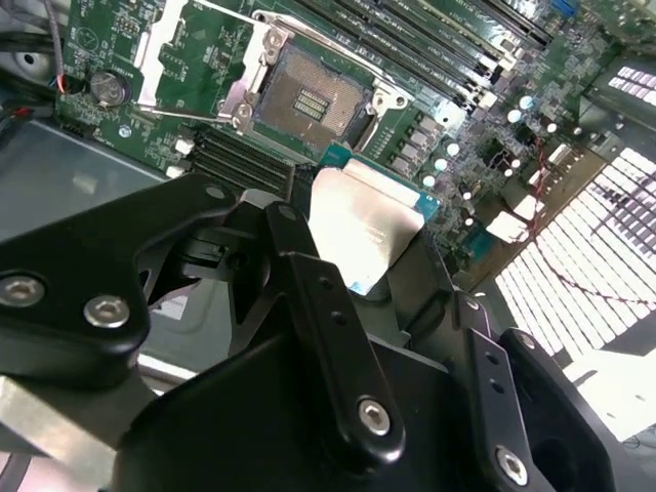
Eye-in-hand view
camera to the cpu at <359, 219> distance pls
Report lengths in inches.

5.9 inches.

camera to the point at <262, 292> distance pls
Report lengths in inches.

3.9 inches.

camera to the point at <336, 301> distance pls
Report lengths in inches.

3.4 inches.

